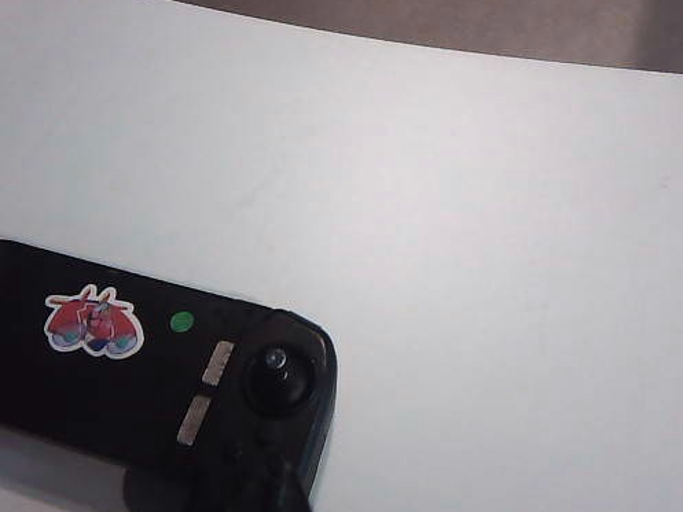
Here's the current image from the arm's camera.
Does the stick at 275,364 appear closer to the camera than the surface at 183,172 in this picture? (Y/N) Y
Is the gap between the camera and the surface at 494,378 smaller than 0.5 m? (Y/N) Y
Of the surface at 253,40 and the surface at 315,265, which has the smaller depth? surface at 315,265
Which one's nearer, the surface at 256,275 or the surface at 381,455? surface at 381,455
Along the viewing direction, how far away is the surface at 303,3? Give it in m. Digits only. 1.371
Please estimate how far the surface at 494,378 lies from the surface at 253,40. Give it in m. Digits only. 0.242
